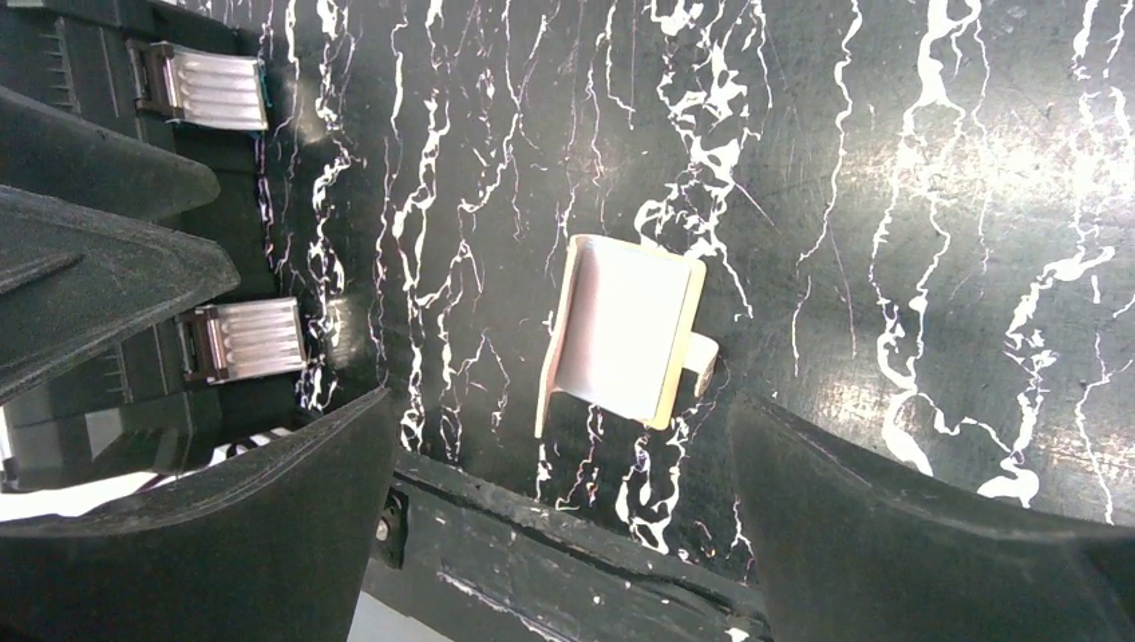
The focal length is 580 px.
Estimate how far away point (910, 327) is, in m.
0.278
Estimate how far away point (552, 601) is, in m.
0.423
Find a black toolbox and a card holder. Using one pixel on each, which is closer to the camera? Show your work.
Black toolbox: pixel (82, 55), depth: about 43.9 cm
Card holder: pixel (620, 333), depth: about 35.4 cm
Compare the depths: 35.4 < 43.9
Closer to the camera: card holder
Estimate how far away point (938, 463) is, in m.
0.278
